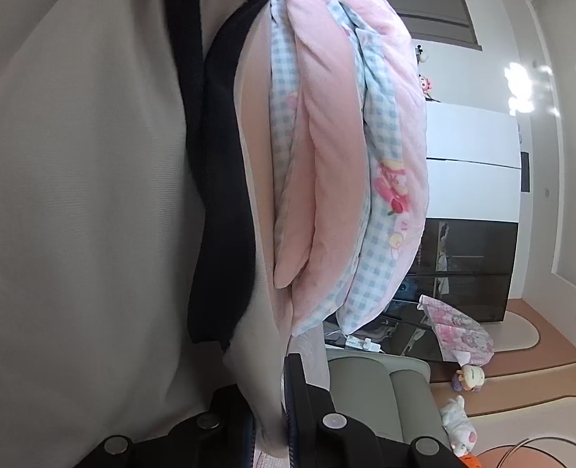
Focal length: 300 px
Q: I'd like the distance from the camera to point [272, 253].
A: 23 in
Q: Estimate depth: point [429, 303].
A: 73 in
Q: How far is point [383, 424] from me, looking through this camera?
A: 36 in
Q: Find out if point [318, 428] is farther than 6 in from the camera
A: nope
Q: Depth of point [337, 198] from the viewer?
A: 21 in
